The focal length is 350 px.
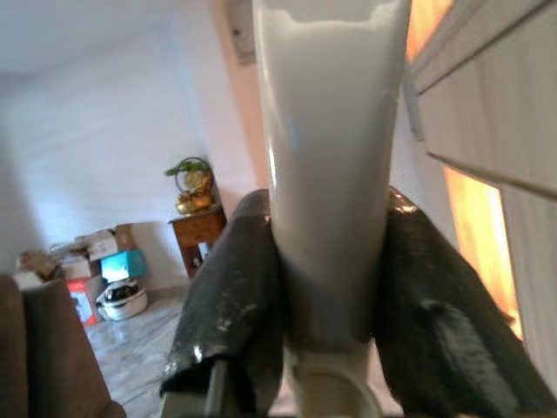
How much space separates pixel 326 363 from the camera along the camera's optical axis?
7.1 cm

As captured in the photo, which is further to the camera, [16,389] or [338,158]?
[16,389]

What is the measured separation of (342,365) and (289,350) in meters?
0.011

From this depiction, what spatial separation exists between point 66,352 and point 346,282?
1052 mm

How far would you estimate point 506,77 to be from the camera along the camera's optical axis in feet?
2.743

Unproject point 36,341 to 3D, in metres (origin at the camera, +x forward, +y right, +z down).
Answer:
(0.848, -0.587, 0.328)

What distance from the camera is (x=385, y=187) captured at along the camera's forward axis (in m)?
0.060

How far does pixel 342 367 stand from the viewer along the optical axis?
71 millimetres

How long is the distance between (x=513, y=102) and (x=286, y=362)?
38.17 inches

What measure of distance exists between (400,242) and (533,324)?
112.4 centimetres

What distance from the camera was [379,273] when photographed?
65 millimetres

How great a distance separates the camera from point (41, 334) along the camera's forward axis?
0.857m

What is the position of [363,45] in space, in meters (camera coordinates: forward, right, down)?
(0.056, 0.013, -0.026)

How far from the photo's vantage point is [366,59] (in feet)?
0.185

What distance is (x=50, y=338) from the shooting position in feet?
2.844

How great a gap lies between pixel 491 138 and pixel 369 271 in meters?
1.121

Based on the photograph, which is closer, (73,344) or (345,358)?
(345,358)

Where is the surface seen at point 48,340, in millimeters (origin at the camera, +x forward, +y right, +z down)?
(864, -568, 330)

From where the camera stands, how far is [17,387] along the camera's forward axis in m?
0.798

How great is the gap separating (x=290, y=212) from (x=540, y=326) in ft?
3.609

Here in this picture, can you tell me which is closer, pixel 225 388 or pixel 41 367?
pixel 225 388
